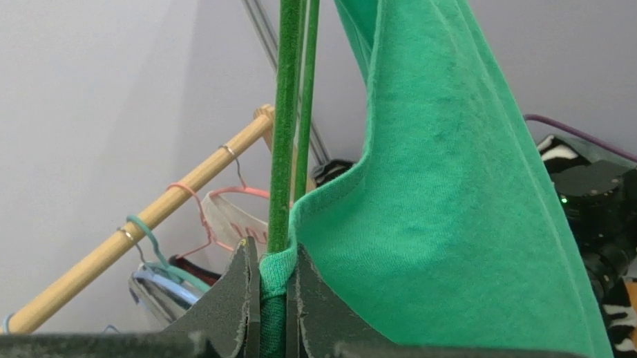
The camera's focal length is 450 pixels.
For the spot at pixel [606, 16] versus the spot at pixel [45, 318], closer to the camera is the spot at pixel [45, 318].
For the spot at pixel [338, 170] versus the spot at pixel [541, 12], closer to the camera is the spot at pixel [541, 12].
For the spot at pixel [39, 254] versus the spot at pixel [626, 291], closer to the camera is the spot at pixel [39, 254].
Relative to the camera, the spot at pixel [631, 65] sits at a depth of 0.75 metres.
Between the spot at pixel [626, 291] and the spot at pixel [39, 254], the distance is 1.00 metres.
